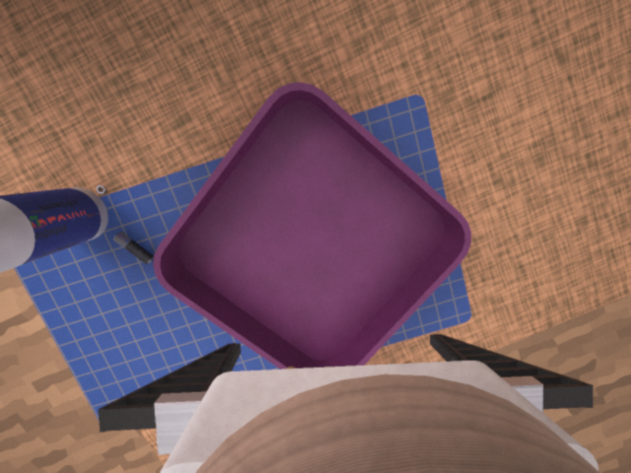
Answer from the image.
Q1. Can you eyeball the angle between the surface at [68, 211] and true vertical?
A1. 0°

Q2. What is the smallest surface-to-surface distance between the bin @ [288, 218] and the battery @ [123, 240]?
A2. 2.4 centimetres

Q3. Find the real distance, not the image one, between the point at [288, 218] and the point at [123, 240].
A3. 20.8 centimetres

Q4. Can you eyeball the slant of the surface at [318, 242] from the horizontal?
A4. 0°

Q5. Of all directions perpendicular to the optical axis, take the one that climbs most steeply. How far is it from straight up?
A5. 77°

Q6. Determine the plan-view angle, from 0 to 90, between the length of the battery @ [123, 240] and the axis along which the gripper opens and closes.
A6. 43°

